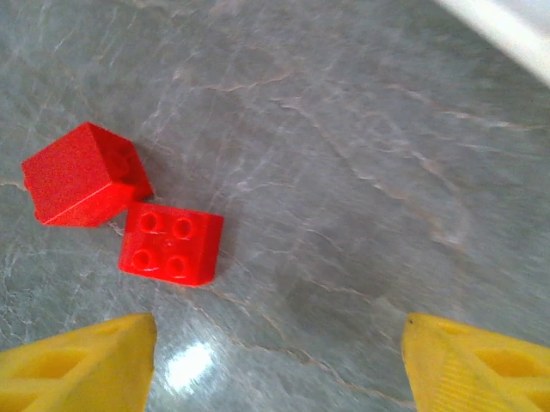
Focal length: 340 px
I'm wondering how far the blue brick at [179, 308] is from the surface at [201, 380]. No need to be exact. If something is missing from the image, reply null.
null
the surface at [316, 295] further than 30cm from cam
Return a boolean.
False
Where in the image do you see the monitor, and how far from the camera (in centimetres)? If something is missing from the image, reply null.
null
